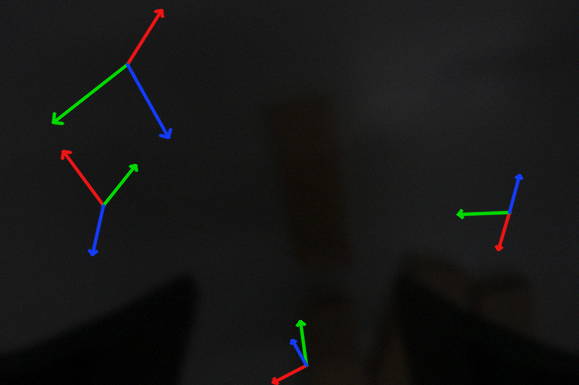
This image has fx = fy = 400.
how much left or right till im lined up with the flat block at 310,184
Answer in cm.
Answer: 0.7 to the right
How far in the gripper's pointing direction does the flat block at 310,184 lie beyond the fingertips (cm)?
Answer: 4.2
